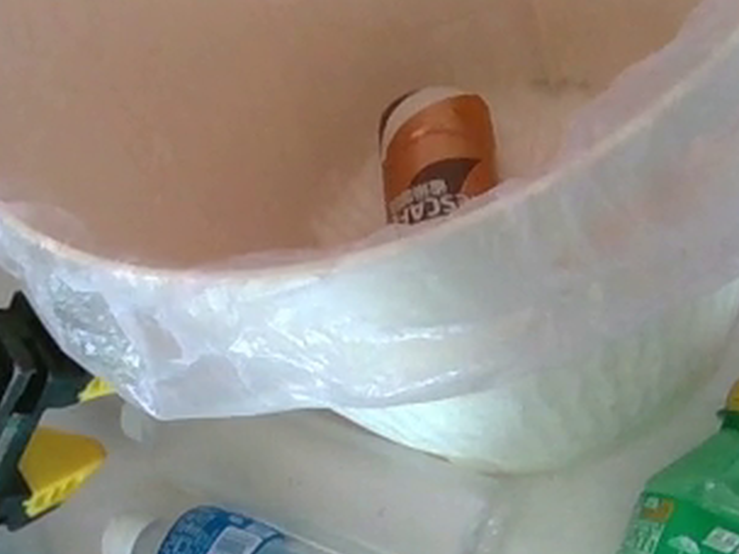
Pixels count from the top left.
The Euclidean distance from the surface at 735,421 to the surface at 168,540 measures 25 cm.
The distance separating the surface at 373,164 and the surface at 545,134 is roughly 9 cm.
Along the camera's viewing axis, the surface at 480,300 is 21 cm out.
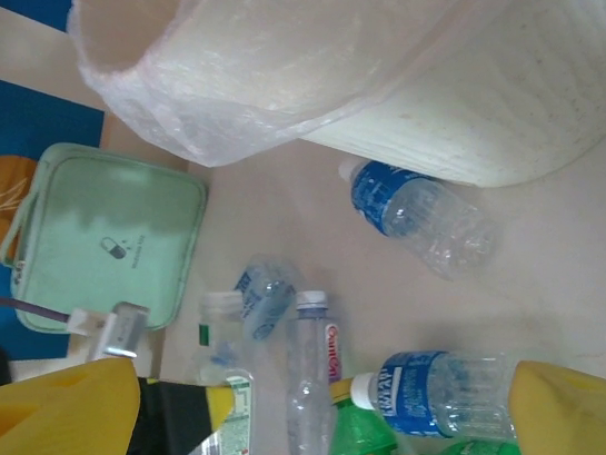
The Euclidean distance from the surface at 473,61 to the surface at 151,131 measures 14 cm.
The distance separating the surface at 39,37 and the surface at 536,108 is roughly 74 cm.
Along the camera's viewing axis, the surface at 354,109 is 17 cm out.
